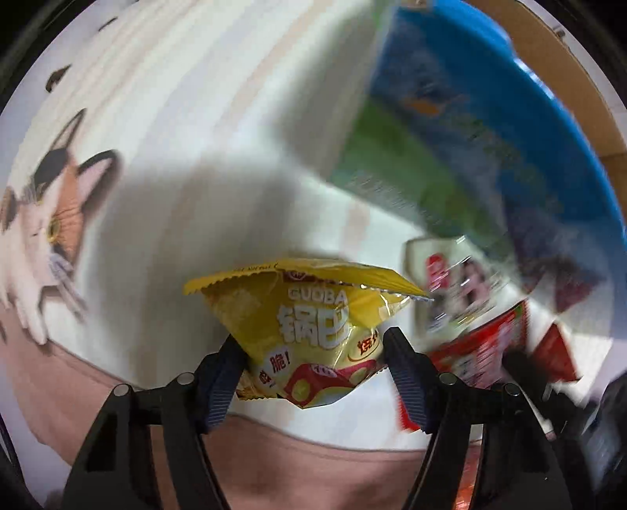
Please compute the straight-line distance between the small pale packet at (450,286) and the spot at pixel (377,448).
118 millimetres

As seen in the photo, which lies farther from the camera: the small pale packet at (450,286) or the striped white blanket at (176,137)?
The small pale packet

How much farther from the viewer is the spot at pixel (262,102) than the yellow snack bag at (309,314)?
28 millimetres

How far into the scene is the pink-brown sheet at (274,462), counting from the camera?
117 millimetres

